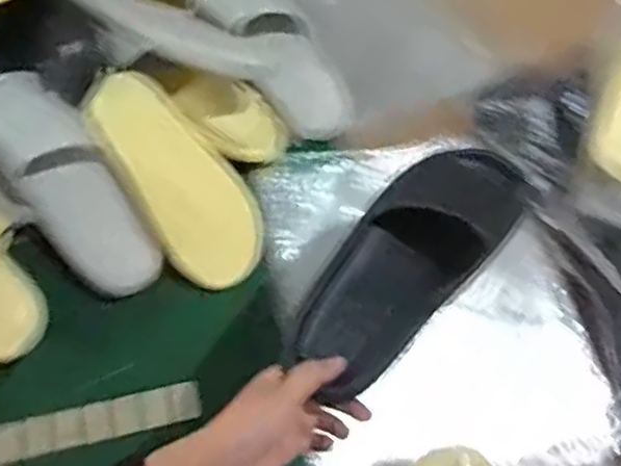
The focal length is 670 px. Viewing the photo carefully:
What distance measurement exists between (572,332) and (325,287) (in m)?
0.331

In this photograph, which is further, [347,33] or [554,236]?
[347,33]

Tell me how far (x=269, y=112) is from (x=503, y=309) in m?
0.356

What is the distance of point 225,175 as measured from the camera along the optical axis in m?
0.717

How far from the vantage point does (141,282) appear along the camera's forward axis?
2.383 feet

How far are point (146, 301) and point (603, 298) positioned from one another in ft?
1.614

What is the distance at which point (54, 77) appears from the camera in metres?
0.722

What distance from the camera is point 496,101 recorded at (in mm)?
755

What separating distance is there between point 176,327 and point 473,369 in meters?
0.328

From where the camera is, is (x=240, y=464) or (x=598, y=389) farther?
(x=598, y=389)

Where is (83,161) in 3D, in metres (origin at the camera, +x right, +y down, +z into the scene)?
(-0.234, -0.074, 0.692)

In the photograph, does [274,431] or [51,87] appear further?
[51,87]

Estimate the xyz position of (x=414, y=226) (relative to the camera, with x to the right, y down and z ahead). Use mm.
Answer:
(89, -6, 566)

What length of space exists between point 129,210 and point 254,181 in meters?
0.139

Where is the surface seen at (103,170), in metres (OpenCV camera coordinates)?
(-0.216, -0.066, 0.697)

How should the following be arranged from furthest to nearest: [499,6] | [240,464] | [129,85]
[499,6] → [129,85] → [240,464]

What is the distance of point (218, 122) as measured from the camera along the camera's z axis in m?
0.734

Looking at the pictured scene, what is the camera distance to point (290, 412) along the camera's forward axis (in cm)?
48.3

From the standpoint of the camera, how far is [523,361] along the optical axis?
72.1 centimetres

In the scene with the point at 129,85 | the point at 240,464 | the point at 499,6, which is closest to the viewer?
the point at 240,464

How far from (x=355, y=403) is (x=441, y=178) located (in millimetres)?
209

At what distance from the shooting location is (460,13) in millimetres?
1052

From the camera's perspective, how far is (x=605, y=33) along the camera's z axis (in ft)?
2.343
